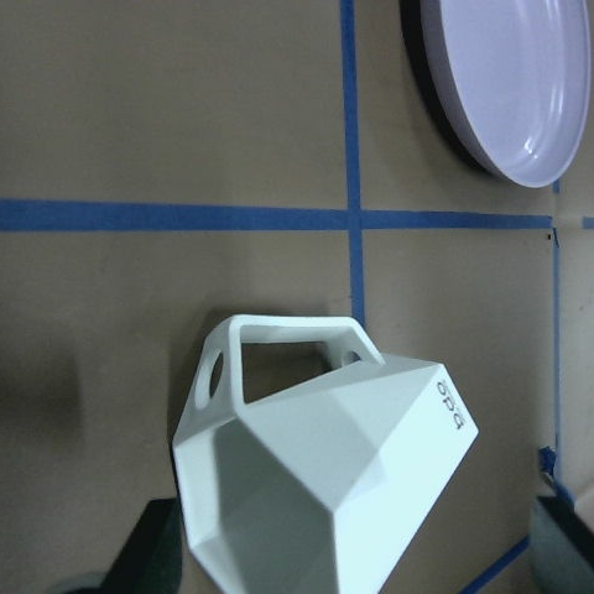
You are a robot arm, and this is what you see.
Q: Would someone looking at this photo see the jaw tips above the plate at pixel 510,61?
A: no
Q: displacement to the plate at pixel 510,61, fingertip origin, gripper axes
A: right 12 cm, up 19 cm, forward 24 cm
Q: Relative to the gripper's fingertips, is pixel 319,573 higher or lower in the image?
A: lower
